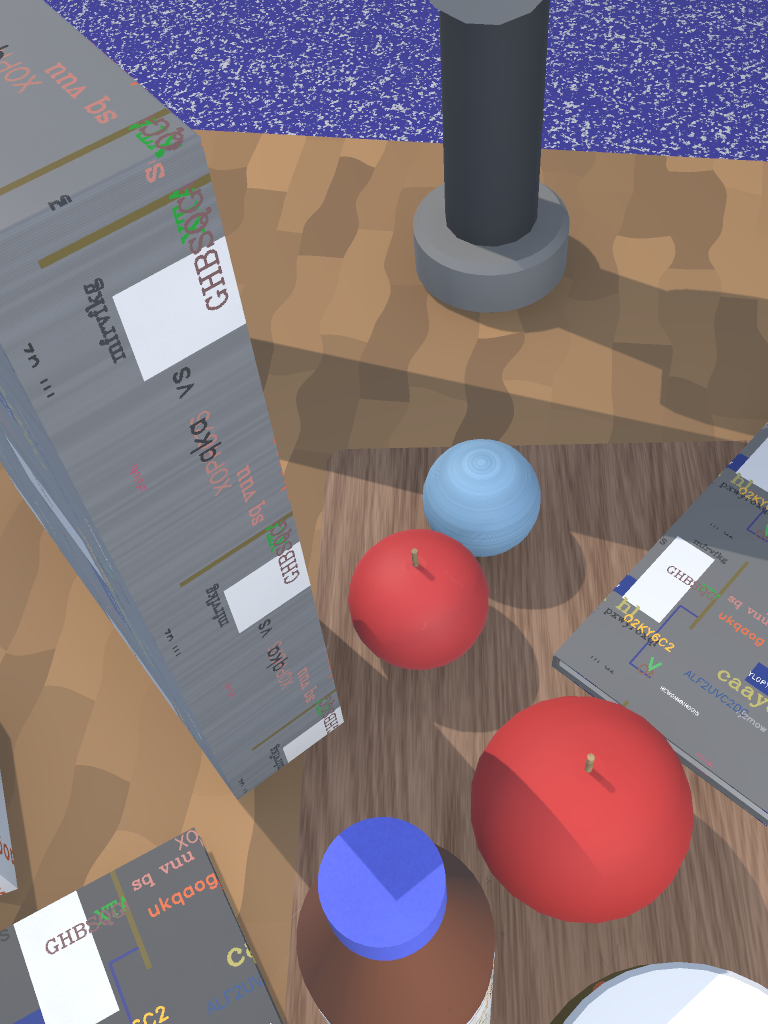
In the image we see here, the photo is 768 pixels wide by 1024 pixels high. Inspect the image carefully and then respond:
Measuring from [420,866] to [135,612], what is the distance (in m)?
0.125

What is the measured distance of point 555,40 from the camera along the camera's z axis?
1.821 meters

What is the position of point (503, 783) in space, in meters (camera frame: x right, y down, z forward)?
(0.041, 0.094, 0.367)

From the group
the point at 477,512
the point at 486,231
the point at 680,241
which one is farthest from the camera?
the point at 680,241

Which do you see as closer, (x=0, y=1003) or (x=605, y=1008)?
(x=605, y=1008)

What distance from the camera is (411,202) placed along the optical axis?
645 millimetres

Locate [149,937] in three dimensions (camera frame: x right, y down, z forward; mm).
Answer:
(-87, 159, 397)

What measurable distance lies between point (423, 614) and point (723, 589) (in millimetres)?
138

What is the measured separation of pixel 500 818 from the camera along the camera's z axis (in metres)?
0.364

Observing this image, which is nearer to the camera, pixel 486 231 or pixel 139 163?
pixel 139 163

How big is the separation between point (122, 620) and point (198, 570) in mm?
105

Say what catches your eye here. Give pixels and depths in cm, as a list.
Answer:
- bottle (396, 931): 24.2 cm

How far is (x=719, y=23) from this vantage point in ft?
5.956

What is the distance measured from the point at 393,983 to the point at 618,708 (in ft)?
0.502

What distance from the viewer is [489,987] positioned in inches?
11.85

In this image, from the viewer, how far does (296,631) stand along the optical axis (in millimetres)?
376

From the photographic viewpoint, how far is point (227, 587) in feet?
1.082

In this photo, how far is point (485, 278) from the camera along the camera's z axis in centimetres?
56.2
